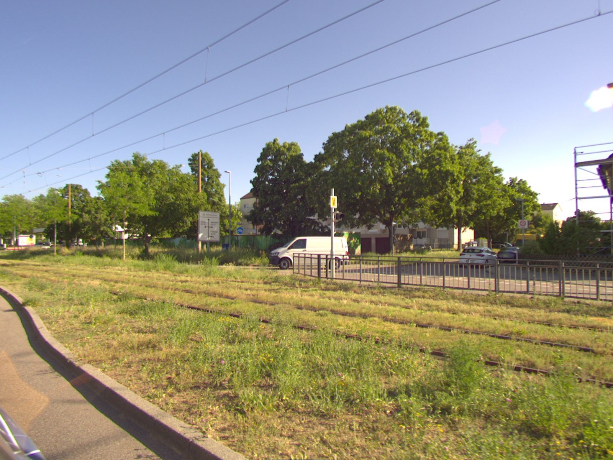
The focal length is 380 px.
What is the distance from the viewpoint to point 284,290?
1344 centimetres

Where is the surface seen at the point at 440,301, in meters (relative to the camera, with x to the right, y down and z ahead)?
(3.55, 1.84, 10.18)

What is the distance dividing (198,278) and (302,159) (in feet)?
59.5

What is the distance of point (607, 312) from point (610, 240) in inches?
494

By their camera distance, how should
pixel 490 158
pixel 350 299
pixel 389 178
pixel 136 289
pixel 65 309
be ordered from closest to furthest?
pixel 65 309 → pixel 350 299 → pixel 136 289 → pixel 389 178 → pixel 490 158

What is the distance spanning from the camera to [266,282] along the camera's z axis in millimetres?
14956

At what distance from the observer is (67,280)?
1866 centimetres

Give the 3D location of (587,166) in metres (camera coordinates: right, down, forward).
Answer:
(17.02, -3.73, 23.25)

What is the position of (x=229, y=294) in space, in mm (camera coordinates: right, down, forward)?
(-2422, 1968, 12055)

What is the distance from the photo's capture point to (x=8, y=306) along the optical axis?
1024 cm

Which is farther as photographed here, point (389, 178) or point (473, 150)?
point (473, 150)

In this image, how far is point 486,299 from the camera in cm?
1041

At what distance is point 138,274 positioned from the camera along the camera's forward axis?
70.8ft

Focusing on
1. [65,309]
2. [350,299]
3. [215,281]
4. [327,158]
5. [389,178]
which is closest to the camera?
[65,309]

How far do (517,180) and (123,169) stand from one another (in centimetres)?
5295

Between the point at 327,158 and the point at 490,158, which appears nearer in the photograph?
the point at 327,158

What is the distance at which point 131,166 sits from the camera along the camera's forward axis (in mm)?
37893

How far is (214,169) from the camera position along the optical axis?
46331 millimetres

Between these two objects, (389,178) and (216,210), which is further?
(216,210)

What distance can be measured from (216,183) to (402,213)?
2431 cm

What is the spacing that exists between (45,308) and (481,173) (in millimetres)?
44974

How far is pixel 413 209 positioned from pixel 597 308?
24.6 metres

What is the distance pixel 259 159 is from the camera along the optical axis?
36648 millimetres
